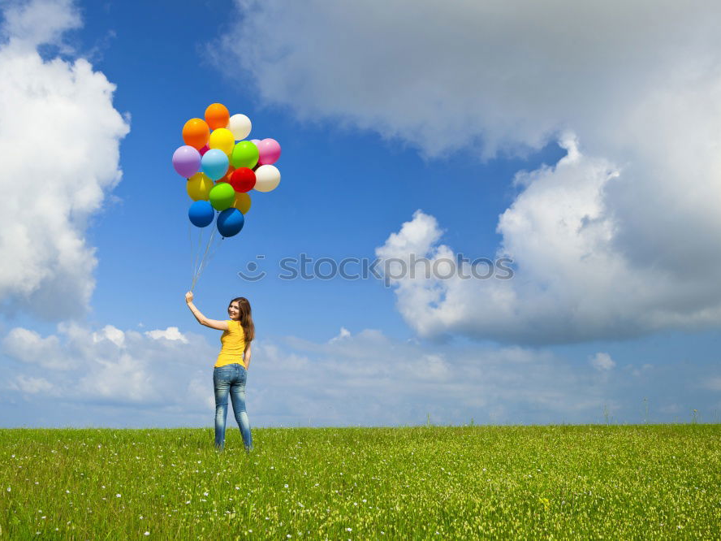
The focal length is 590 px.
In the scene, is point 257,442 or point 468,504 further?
point 257,442

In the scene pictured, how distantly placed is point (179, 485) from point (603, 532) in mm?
6366

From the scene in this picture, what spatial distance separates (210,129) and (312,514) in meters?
10.1

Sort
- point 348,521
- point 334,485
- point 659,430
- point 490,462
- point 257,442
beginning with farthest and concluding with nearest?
point 659,430, point 257,442, point 490,462, point 334,485, point 348,521

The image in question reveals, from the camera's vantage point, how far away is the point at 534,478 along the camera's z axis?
1080cm

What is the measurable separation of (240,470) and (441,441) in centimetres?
655

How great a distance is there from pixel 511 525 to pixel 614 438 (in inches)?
384

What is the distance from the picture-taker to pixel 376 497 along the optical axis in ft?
30.1

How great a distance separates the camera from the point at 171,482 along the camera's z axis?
9.53m

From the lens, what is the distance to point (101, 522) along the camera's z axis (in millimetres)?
7606

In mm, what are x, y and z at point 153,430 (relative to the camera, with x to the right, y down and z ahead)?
(-6236, 4840, 17906)

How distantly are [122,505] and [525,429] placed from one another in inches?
544

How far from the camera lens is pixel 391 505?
28.5 feet

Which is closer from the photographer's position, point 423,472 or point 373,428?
point 423,472

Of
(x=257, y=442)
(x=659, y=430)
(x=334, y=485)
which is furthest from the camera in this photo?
(x=659, y=430)

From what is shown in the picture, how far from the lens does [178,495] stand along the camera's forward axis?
8.88m

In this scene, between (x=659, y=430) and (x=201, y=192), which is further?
(x=659, y=430)

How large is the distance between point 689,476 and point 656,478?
32.4 inches

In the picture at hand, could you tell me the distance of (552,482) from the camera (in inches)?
415

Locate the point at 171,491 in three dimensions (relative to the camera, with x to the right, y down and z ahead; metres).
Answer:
(-2.89, 3.39, 9.07)

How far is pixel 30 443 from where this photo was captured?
46.5 ft

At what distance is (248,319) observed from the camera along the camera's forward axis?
516 inches

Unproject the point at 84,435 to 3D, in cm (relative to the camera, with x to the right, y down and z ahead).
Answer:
(-747, 448, 1613)
